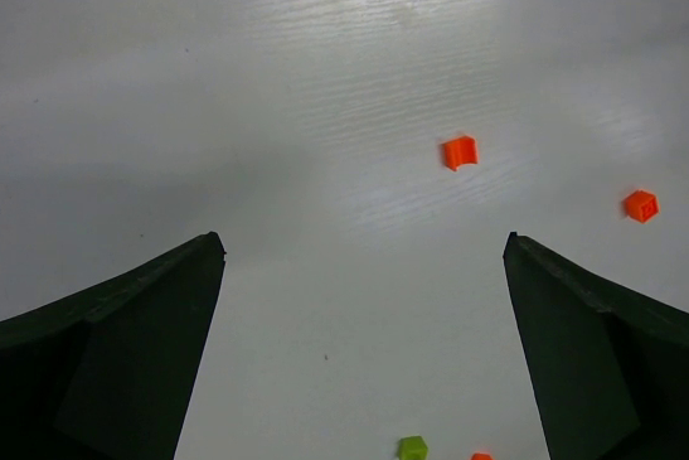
Question: Is the target, the green lego at 413,449, left or right of where the fingers are?
Answer: right

Question: how much to nudge the hand left or right for the orange lego at 640,206
I need it in mm.
Answer: right: 190 mm

Question: If we only count the gripper's forward direction, how far is the orange lego at 640,206 from the fingertips in mm?
Answer: 129 mm

